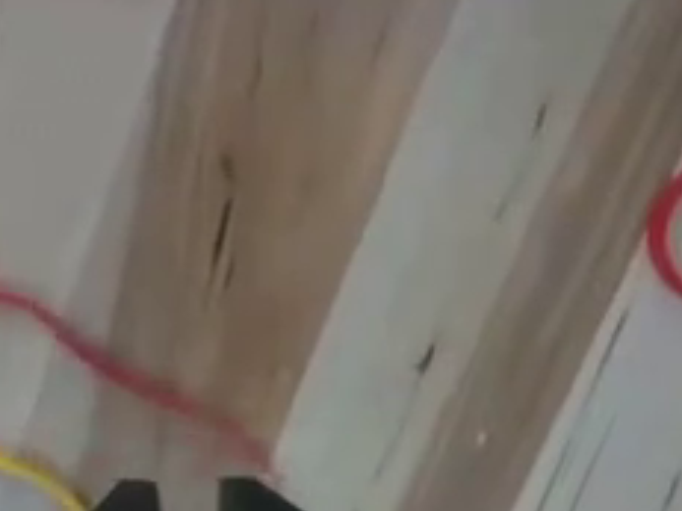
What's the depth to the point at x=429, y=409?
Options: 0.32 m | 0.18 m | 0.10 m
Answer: 0.18 m
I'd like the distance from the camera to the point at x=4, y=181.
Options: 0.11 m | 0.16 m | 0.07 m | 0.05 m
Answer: 0.16 m
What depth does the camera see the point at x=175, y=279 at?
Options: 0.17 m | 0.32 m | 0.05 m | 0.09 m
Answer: 0.17 m
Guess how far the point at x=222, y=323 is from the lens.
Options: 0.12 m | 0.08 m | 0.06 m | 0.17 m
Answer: 0.17 m
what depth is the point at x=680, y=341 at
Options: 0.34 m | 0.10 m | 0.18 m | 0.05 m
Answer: 0.18 m
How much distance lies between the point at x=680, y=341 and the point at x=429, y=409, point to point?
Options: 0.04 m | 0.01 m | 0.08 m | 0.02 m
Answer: 0.04 m
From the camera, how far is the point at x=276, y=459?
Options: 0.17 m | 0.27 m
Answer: 0.17 m
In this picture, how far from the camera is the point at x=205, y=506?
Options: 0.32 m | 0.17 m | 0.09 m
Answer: 0.17 m
